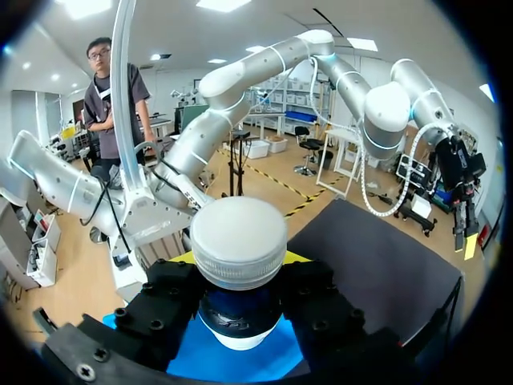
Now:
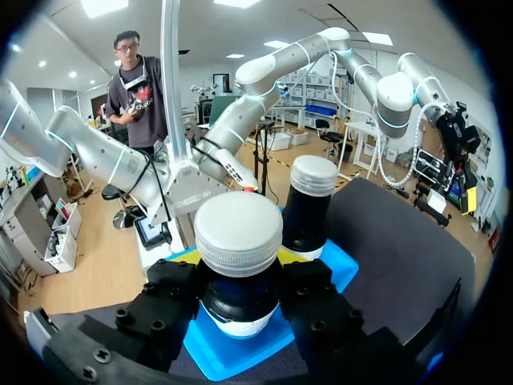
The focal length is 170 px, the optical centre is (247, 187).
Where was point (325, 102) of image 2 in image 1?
[305, 108]
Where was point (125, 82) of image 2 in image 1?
[100, 90]
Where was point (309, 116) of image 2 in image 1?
[289, 122]
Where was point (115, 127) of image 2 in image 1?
[91, 136]
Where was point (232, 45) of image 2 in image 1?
[214, 49]
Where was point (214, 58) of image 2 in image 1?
[196, 62]
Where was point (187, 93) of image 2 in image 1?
[167, 98]
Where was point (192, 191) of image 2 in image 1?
[150, 221]
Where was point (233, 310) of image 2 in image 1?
moved
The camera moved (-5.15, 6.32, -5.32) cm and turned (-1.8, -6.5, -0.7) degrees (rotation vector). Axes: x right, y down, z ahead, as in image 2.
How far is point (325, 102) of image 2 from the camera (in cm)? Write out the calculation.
Match in image 1: (305, 108)
Lens distortion: too large to triangulate
Depth by eye ≈ 366.9 cm
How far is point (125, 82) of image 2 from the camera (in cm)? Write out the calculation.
Match in image 1: (100, 90)
Lens distortion: too large to triangulate
Depth by eye ≈ 72.4 cm
